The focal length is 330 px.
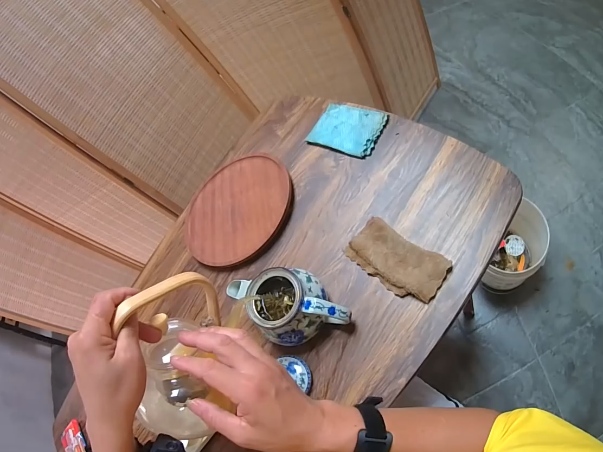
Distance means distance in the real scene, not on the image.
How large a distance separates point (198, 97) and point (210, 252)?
702mm

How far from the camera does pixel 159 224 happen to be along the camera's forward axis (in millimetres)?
1168

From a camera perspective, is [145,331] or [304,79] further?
[304,79]

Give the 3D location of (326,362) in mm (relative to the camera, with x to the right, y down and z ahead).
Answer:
(38, 193, 447)

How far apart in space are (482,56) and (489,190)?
158.2 centimetres

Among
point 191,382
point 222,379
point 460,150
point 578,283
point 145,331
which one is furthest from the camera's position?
point 578,283

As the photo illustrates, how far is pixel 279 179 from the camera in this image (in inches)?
24.37

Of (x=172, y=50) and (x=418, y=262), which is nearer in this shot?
(x=418, y=262)

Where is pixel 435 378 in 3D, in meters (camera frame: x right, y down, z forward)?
(0.469, 0.514, 0.996)

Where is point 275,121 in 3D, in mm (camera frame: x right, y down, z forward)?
(-57, -239, 733)

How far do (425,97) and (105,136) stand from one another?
1365mm

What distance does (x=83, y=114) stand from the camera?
78.4 cm

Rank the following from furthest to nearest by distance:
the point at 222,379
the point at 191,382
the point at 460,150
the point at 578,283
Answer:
1. the point at 578,283
2. the point at 460,150
3. the point at 191,382
4. the point at 222,379

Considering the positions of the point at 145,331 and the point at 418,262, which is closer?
the point at 145,331

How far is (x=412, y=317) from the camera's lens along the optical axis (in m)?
0.428

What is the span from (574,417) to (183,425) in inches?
47.95

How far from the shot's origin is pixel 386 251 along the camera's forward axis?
47.5cm

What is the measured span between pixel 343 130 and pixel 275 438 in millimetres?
531

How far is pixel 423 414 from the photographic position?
27.9 centimetres

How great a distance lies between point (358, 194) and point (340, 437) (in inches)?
15.25

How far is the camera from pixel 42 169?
82.5 centimetres

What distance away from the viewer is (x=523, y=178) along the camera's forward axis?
115.0 centimetres

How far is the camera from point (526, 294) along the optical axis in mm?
985
